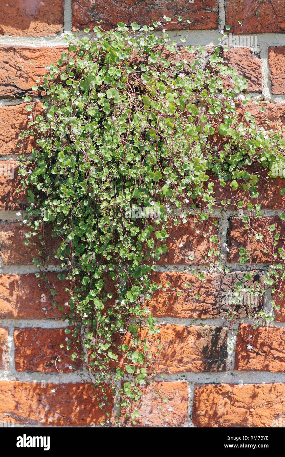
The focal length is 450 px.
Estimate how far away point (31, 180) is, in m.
0.63
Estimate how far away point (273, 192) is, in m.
0.66
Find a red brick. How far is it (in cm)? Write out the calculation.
Location: (188, 300)
Edge pixels: (150, 300), (261, 280)
Span in pixels = √((261 - 150)² + (300 - 280)²) = 113 px
Real span ≈ 17.0 cm
Depth = focal length · real span / span in pixels = 450 · 17.0 / 113 = 67.7 cm
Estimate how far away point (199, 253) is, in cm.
66.5
